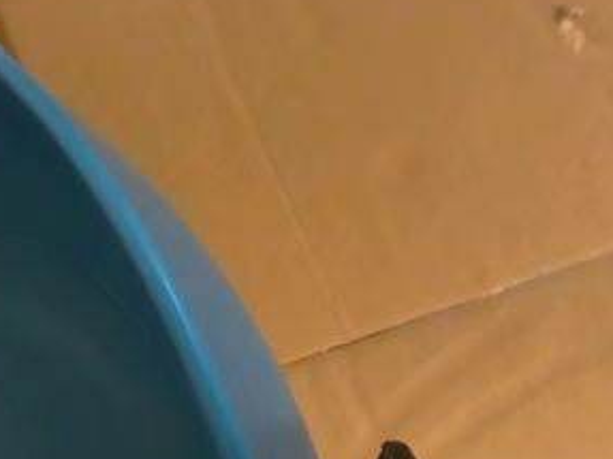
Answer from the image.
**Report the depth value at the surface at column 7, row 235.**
roughly 14.1 centimetres

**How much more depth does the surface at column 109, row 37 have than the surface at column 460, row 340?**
roughly 8.2 centimetres

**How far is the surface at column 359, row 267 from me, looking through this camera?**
roughly 43.3 centimetres

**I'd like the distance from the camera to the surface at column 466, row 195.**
roughly 38.7 centimetres

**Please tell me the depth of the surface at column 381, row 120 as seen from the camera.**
roughly 40.3 centimetres

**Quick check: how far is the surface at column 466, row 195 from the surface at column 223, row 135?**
roughly 16.8 centimetres

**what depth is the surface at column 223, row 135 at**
roughly 46.2 centimetres

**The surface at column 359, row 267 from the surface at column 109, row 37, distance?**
roughly 24.0 centimetres

